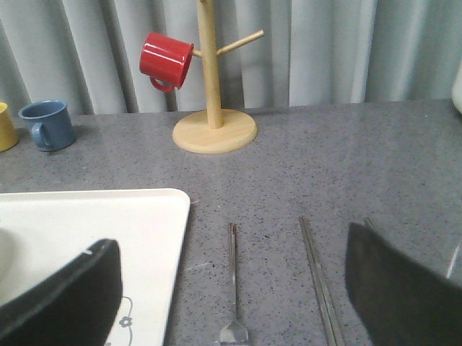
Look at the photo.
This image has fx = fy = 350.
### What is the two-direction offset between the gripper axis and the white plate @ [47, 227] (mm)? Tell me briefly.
Move 228 mm to the left and 156 mm down.

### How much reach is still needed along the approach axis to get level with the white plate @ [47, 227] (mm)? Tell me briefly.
286 mm in the pointing direction.

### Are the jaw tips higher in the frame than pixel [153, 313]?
Yes.

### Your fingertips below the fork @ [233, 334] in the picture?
No.

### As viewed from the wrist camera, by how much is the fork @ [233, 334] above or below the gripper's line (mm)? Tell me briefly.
Should be 179 mm down.

